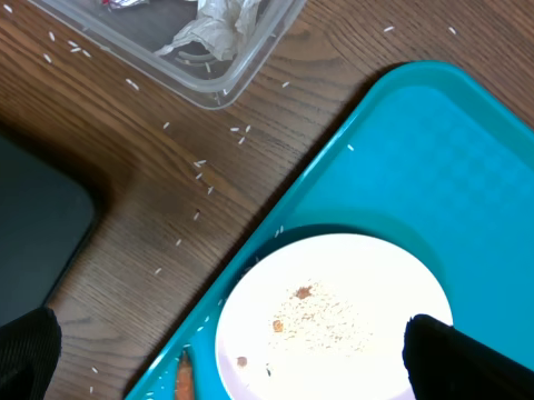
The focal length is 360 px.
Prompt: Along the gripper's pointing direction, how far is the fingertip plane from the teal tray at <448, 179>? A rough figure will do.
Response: 19 centimetres.

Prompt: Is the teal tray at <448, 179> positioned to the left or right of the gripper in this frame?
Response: Right.

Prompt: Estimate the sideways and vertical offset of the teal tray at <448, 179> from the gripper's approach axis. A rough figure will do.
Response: 17 centimetres to the right, then 4 centimetres down.

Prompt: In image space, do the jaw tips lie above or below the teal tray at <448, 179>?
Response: Below.

